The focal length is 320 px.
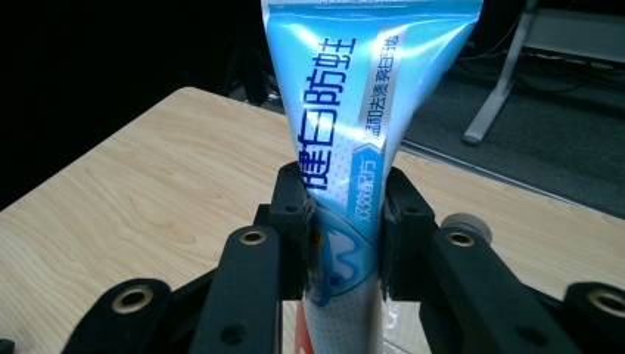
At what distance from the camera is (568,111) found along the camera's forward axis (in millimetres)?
1329

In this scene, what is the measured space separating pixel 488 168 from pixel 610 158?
0.427m

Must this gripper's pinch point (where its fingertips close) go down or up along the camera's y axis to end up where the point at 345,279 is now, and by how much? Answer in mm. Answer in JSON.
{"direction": "down", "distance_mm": 20}

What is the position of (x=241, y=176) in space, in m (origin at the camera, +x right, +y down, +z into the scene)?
(-0.094, -0.002, 0.429)

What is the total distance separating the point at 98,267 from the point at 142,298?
14.69 inches

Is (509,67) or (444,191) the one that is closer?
(444,191)

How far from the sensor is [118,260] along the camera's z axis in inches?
14.33

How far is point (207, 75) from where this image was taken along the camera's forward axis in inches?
52.98

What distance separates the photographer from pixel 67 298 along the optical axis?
339mm

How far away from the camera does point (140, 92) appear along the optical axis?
107.4 centimetres

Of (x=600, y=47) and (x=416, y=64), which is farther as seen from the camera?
(x=600, y=47)

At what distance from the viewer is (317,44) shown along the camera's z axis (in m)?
0.087

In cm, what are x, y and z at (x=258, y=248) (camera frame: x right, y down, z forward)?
(-1.1, 1.5, 6.9)

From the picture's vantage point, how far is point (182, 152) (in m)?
0.479

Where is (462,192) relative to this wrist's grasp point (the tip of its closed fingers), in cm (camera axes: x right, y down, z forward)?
(16.4, 0.8, 25.3)

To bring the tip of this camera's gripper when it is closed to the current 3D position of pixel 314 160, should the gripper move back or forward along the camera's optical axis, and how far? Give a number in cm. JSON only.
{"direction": "back", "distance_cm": 2.5}

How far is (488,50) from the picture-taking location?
157.2 centimetres

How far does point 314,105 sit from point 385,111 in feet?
0.062

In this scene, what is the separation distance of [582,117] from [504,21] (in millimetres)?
544

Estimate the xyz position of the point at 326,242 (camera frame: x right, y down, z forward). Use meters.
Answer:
(0.004, 0.018, 0.088)

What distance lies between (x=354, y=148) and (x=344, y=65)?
0.88 inches

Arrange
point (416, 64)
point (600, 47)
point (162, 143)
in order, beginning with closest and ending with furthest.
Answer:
point (416, 64) < point (162, 143) < point (600, 47)

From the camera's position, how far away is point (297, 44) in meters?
0.088

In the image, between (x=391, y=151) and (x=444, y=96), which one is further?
(x=444, y=96)

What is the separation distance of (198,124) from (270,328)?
517 millimetres

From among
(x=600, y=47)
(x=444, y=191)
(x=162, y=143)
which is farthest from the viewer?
(x=600, y=47)

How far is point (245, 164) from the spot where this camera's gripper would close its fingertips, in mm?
346
